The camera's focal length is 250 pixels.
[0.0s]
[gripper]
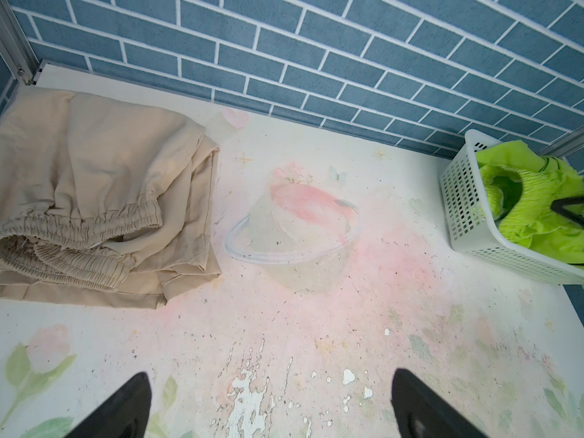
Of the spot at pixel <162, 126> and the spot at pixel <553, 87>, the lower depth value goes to the spot at pixel <162, 126>.
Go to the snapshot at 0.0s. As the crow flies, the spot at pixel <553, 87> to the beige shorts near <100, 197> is 861 mm.
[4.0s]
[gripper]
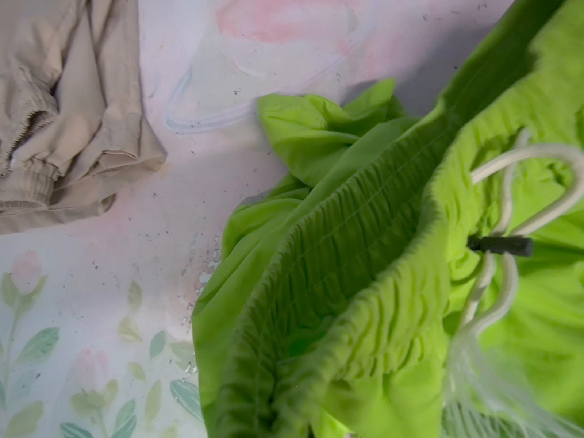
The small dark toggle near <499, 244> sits 118 mm from the camera.
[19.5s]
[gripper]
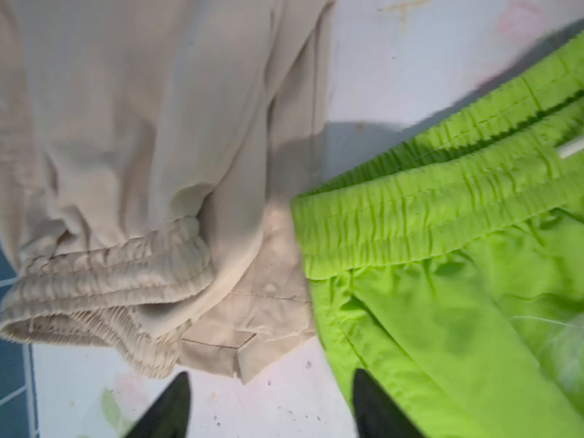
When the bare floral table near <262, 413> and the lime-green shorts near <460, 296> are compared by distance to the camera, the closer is the lime-green shorts.
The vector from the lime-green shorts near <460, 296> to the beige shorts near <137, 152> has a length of 227 mm.
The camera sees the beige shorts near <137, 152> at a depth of 164 mm.
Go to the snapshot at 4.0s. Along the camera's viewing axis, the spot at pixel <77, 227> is 254 mm out.
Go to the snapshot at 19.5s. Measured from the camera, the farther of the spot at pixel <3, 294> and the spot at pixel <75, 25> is the spot at pixel <3, 294>.
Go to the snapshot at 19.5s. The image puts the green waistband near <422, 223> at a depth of 154 mm.
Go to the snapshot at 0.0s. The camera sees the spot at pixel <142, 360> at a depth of 269 mm.
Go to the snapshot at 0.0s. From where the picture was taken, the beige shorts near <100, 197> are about 294 mm away.
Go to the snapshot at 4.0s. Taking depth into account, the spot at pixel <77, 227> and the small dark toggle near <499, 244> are 358 mm apart.
